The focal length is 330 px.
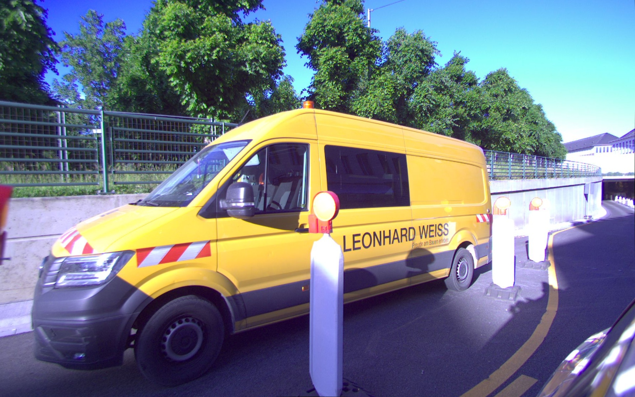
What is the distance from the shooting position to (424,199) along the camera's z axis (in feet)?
15.6

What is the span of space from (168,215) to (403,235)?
2.91 m

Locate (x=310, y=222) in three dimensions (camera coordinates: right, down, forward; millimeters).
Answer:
(-33, 286, 3472)

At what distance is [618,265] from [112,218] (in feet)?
31.9

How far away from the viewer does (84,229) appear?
273 cm

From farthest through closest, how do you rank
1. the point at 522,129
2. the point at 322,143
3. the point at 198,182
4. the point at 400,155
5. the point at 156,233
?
the point at 522,129
the point at 400,155
the point at 322,143
the point at 198,182
the point at 156,233

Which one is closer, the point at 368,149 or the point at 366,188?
the point at 368,149

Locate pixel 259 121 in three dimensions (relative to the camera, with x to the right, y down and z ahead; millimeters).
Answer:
(-568, -744, 3491)

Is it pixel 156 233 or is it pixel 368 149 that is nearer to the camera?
pixel 156 233

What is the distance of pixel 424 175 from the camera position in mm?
4791

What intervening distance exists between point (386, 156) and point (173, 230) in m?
2.80

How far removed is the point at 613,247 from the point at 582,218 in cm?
1843

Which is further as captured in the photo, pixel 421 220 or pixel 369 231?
pixel 421 220

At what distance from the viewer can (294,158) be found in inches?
145

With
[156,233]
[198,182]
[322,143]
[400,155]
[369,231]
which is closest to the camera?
[156,233]

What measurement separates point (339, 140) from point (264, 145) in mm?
1028

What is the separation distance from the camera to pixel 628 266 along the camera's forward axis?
735cm

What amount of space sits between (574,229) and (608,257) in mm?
9872

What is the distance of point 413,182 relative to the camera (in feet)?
15.2

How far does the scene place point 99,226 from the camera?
269 cm

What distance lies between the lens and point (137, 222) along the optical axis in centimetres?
261

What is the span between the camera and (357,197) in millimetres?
3961

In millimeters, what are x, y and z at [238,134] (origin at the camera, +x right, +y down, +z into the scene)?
(-791, -615, 3487)
